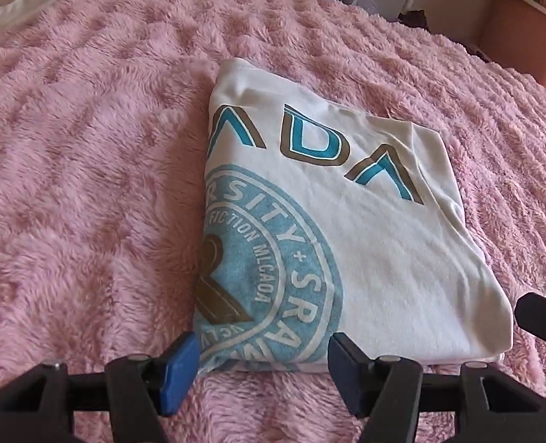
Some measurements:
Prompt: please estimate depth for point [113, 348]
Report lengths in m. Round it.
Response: 0.22 meters.

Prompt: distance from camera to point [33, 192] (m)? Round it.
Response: 0.28 meters.

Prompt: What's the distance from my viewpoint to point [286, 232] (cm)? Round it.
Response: 28 centimeters.

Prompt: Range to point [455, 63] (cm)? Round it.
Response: 80 centimeters.

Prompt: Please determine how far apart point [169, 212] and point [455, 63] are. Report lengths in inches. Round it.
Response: 31 inches.

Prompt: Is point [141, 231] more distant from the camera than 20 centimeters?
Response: Yes.

